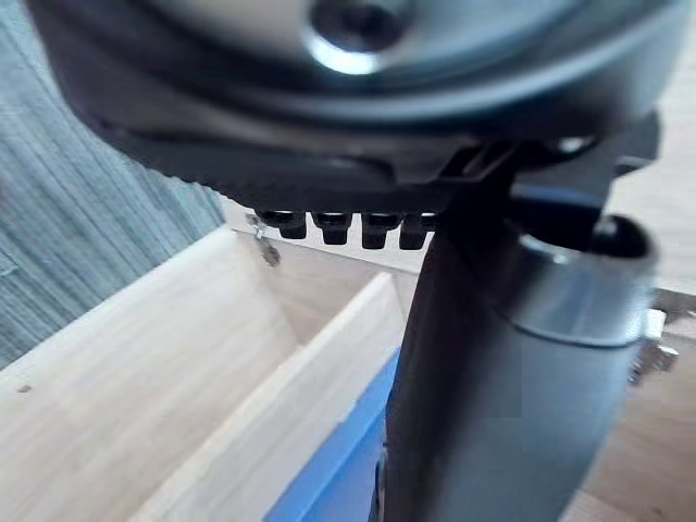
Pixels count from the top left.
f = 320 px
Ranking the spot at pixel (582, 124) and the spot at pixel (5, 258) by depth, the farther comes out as the spot at pixel (5, 258).
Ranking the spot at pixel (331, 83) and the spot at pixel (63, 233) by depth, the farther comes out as the spot at pixel (63, 233).
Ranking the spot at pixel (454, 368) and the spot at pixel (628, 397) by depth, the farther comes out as the spot at pixel (628, 397).
